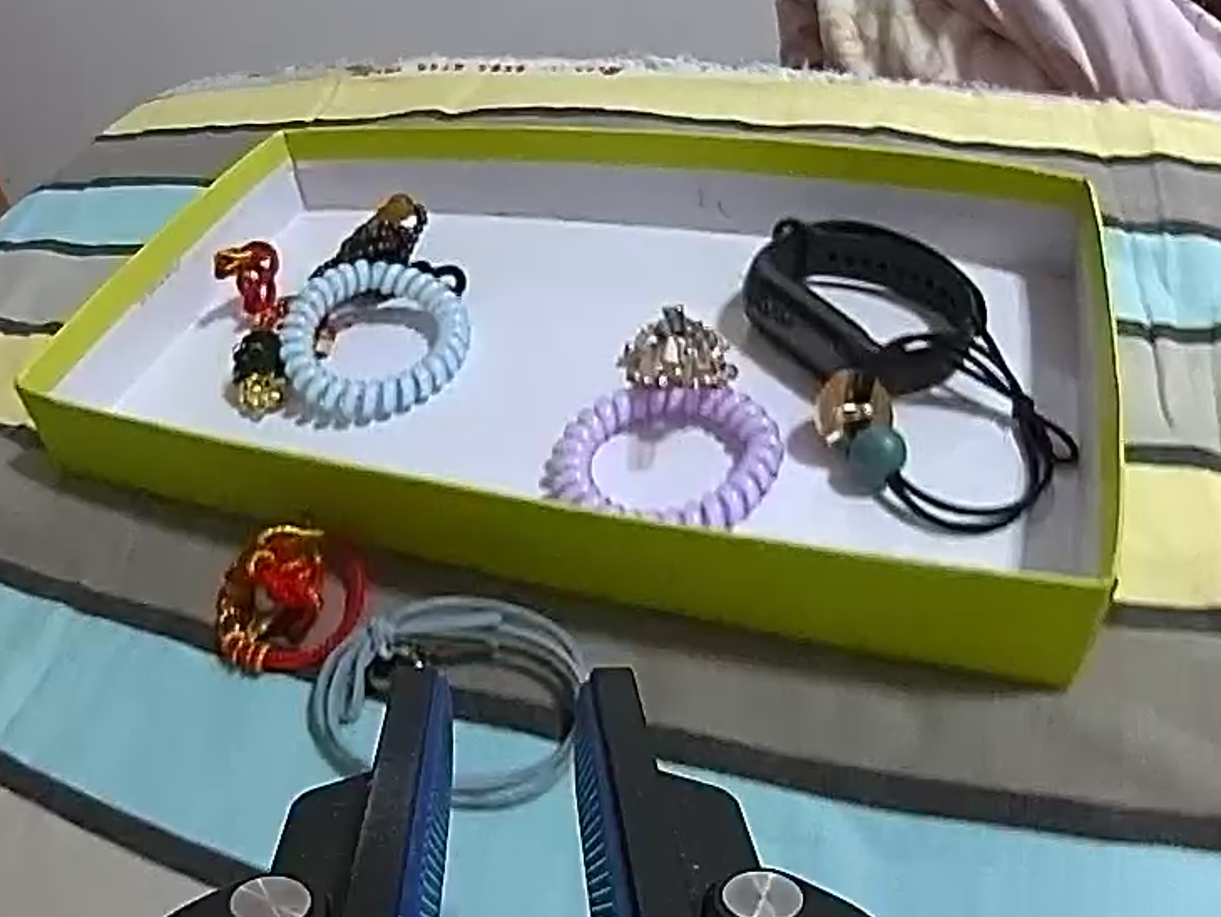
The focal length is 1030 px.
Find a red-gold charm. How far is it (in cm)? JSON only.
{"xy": [285, 596], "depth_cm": 21.8}
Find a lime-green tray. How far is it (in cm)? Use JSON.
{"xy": [512, 524], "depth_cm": 20.8}
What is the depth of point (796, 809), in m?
0.17
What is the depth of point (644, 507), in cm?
23.4
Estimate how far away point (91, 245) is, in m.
0.39
